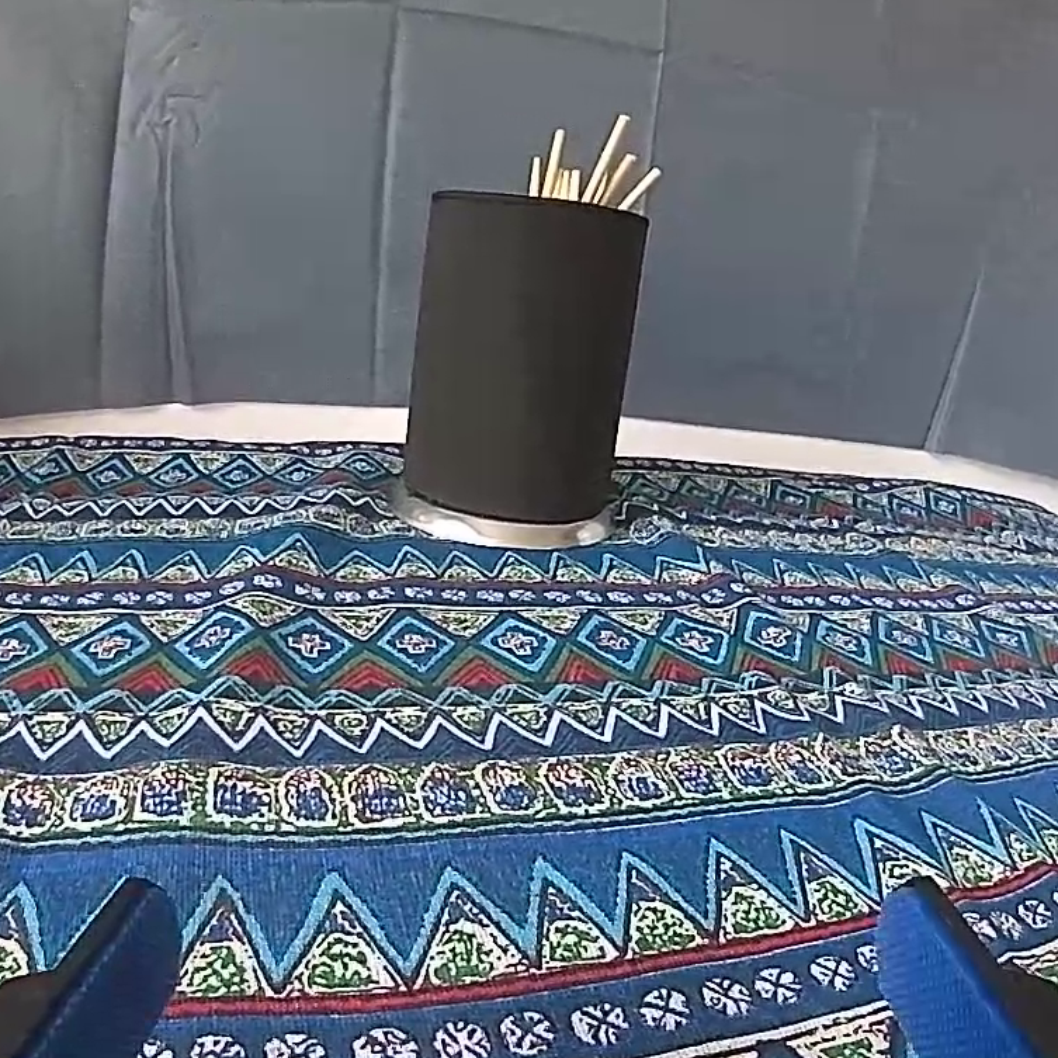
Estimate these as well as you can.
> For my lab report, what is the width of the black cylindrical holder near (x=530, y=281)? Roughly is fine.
102 mm
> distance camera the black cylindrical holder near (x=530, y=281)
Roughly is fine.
363 mm
